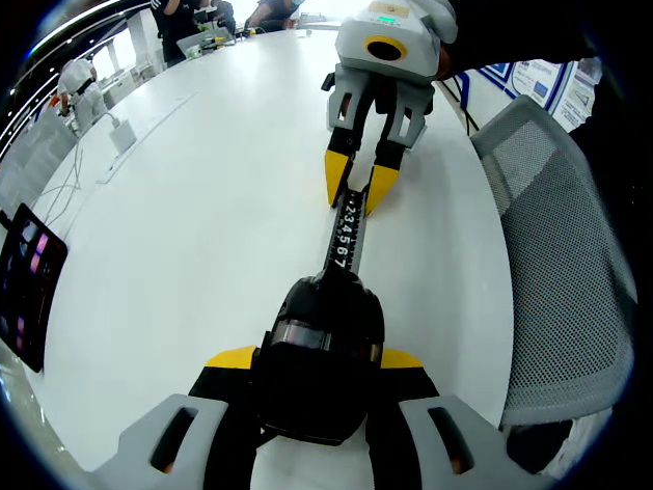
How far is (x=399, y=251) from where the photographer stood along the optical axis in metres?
0.189

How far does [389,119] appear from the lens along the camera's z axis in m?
0.160

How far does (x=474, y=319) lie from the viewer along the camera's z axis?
163mm

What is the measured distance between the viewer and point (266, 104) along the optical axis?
307mm

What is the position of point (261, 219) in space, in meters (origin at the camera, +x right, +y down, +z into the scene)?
(-0.060, -0.023, 0.194)

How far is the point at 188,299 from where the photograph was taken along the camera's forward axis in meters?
0.153

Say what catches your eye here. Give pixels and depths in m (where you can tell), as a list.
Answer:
- grey mesh chair (561, 254)
- black tape measure case (318, 354): 0.067 m

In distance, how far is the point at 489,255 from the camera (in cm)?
19.5

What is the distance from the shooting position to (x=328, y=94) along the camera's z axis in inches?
13.07

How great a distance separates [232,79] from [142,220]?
0.436 meters

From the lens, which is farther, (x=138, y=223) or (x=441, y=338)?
(x=138, y=223)

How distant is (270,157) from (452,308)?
0.248 m

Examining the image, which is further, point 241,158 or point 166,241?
point 241,158

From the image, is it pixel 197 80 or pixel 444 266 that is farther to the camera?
pixel 197 80

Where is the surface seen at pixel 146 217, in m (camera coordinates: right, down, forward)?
(-0.205, -0.033, 0.188)

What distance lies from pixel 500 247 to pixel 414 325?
0.158 metres

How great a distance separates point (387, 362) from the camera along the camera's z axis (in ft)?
0.281

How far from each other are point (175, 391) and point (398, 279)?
0.687ft
